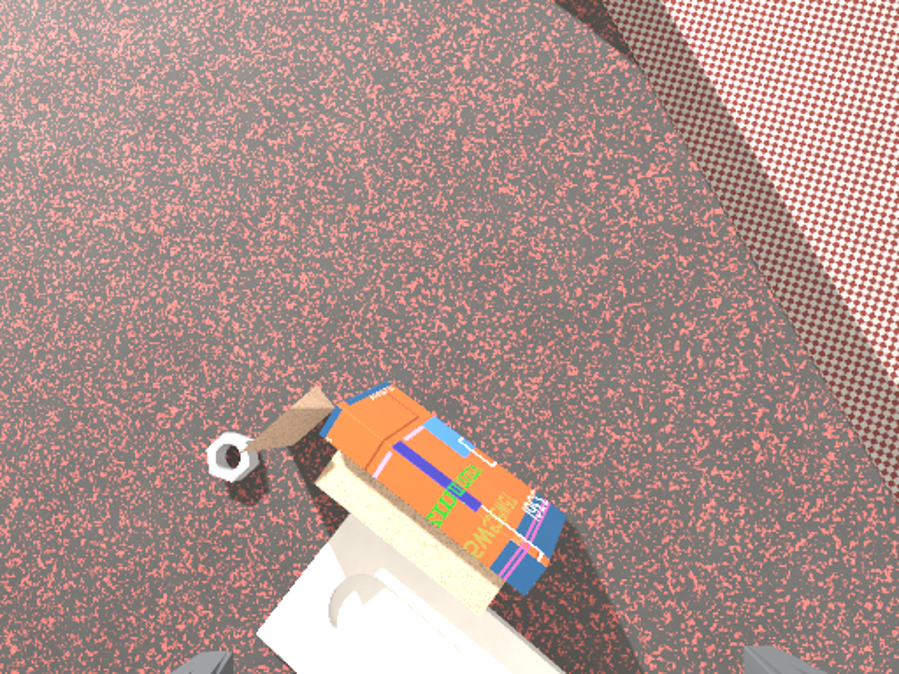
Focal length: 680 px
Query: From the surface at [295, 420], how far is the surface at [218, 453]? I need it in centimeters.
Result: about 9 centimetres
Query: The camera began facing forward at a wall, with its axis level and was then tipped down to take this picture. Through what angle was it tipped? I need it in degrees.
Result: about 79°
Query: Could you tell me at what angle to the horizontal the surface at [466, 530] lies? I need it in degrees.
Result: about 16°
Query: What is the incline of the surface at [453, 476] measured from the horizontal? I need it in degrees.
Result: about 74°
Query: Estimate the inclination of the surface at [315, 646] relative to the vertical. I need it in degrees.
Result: about 90°
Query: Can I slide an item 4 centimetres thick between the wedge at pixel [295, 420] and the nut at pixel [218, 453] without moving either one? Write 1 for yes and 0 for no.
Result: 0
